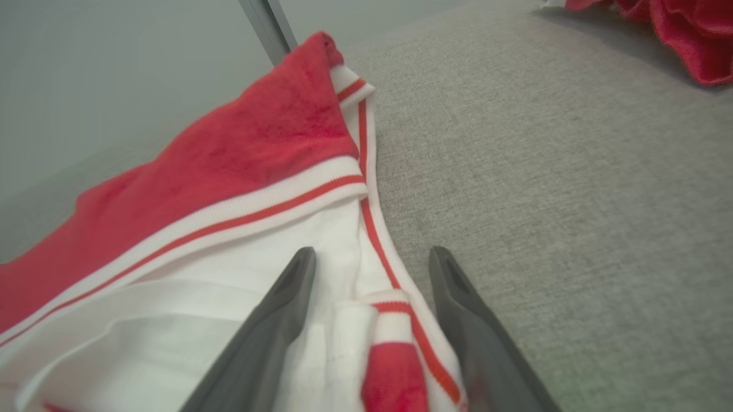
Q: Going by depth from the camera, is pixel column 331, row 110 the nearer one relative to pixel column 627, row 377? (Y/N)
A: N.
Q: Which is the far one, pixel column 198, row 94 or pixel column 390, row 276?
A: Pixel column 198, row 94.
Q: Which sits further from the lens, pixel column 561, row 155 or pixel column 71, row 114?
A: Pixel column 71, row 114.
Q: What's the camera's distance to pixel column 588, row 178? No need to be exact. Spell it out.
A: Ten centimetres.
